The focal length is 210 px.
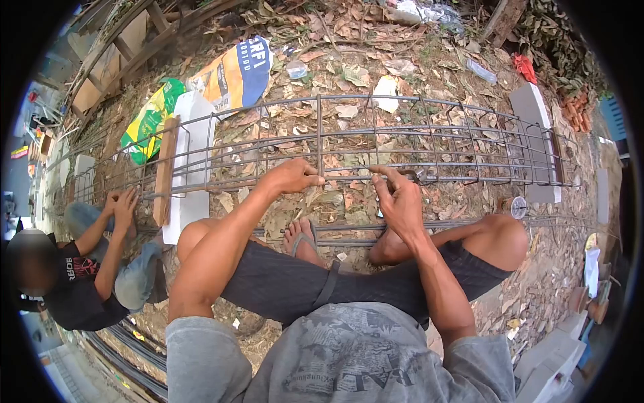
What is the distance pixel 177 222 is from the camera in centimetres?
56.7

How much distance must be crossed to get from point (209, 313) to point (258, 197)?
208mm

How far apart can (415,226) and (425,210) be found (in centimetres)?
43.5

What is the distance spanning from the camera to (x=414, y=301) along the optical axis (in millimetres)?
414

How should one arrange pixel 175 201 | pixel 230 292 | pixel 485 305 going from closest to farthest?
pixel 230 292 → pixel 175 201 → pixel 485 305

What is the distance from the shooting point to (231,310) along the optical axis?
738mm

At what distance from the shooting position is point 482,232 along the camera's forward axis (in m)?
0.325

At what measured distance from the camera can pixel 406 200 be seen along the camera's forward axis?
0.329 meters

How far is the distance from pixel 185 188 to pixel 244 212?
1.350 feet

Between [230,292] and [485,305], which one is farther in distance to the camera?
[485,305]

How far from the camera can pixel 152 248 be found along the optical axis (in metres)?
0.603

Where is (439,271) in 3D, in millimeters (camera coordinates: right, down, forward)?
(214, 104, 316)

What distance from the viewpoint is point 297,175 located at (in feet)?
1.256

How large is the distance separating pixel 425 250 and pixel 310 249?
1.377 ft

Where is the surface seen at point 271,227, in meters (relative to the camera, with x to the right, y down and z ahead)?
(-0.174, 0.053, 0.724)

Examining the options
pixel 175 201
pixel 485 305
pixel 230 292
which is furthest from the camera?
pixel 485 305

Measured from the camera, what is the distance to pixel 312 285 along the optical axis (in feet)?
1.486

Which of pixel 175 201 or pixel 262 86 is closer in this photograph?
pixel 175 201

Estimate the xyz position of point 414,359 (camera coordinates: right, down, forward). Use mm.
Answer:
(134, 209, 216)

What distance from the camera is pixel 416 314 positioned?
1.357 ft

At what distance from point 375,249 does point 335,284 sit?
9.21 inches

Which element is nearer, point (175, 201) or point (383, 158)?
point (175, 201)

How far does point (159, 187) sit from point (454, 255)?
0.823 meters
